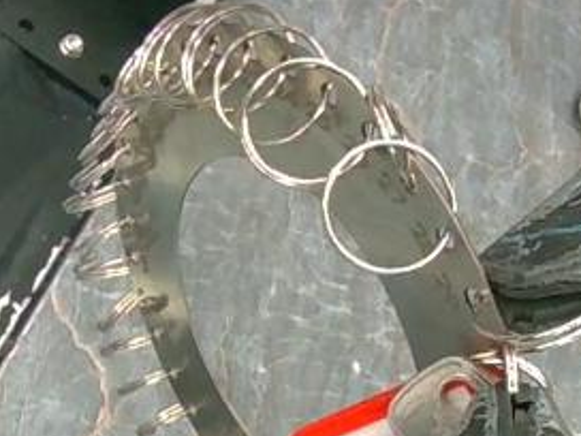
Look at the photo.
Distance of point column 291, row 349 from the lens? 50.8 cm.
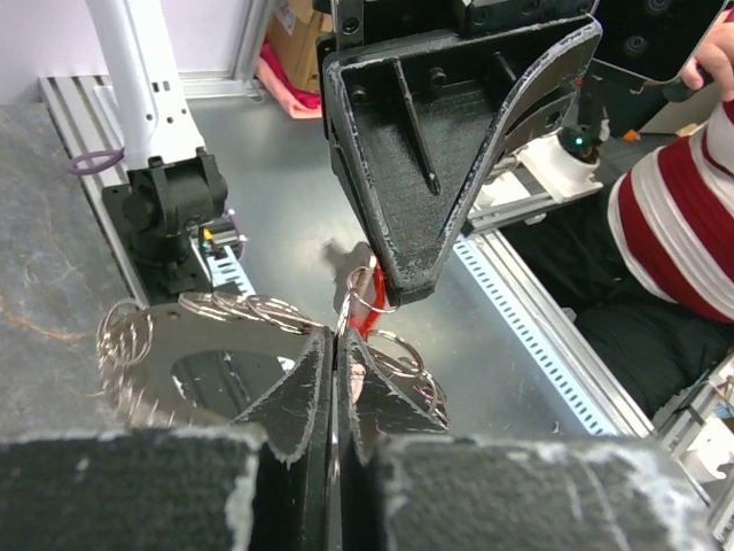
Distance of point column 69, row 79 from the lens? 65.7 cm.
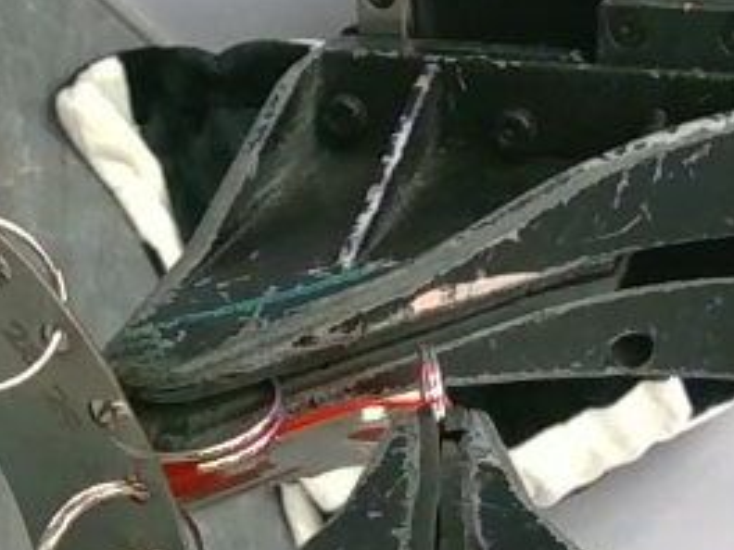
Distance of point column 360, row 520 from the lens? 10.6 cm.
